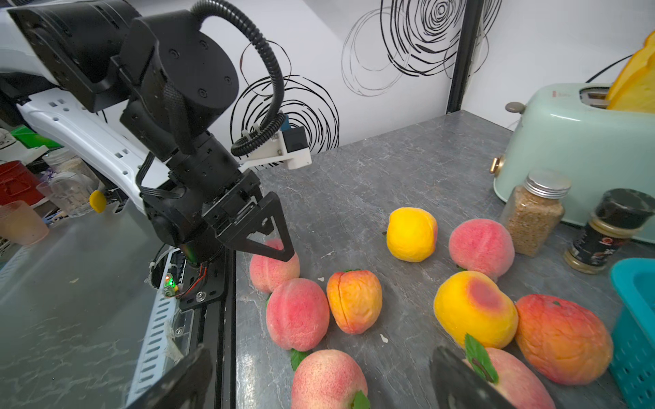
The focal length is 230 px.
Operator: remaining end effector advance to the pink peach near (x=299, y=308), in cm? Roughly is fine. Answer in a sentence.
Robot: Ignoring sideways offset, the pink peach near (x=299, y=308) is ahead of the fingertips along the tool axis by 12 cm.
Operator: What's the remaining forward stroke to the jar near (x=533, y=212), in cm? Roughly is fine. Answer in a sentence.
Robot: The axial distance from the jaws to the jar near (x=533, y=212) is 20 cm.
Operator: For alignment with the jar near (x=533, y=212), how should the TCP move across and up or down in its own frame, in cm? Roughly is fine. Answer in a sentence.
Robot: The alignment correction needed for the jar near (x=533, y=212) in the end effector's frame is 27 cm to the right and 5 cm down.
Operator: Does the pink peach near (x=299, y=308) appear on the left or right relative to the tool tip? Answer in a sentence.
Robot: To line up with the pink peach near (x=299, y=308), the gripper must shift left.
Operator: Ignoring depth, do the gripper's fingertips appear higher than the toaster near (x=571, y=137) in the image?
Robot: No.
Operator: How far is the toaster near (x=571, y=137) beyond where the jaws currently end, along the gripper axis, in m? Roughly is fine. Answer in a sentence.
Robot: The forward distance from the fingertips along the gripper's pointing direction to the toaster near (x=571, y=137) is 0.24 m.
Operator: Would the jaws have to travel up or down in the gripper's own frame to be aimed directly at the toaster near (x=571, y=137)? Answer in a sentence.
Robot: For pointing at the toaster near (x=571, y=137), the required vertical shift in the gripper's frame is up.
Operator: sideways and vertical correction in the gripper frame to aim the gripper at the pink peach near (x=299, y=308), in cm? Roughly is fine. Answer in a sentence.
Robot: The in-plane displacement from the gripper axis to the pink peach near (x=299, y=308) amounts to 3 cm to the left and 13 cm down.
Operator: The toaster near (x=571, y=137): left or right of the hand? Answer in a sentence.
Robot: To grasp the toaster near (x=571, y=137), the jaws have to slide right.
